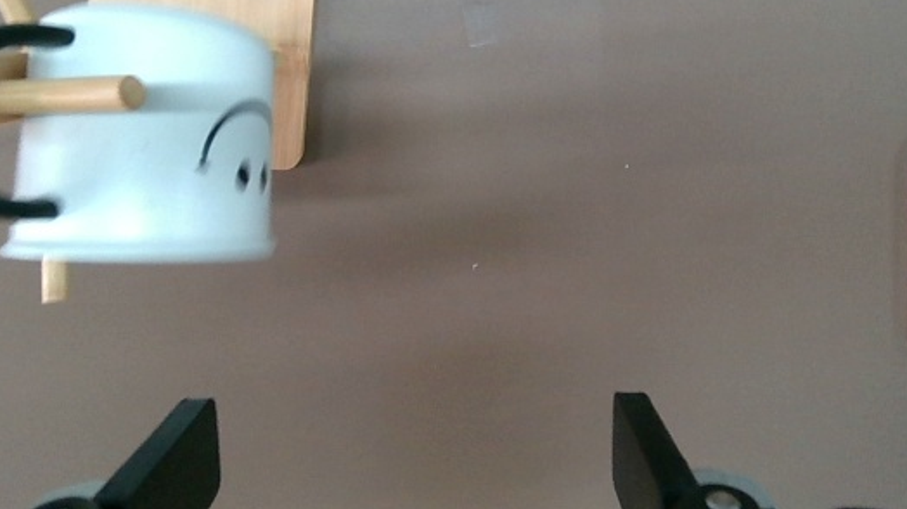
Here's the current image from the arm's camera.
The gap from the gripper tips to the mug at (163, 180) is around 4.5 in.
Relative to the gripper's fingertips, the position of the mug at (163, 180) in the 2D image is higher.
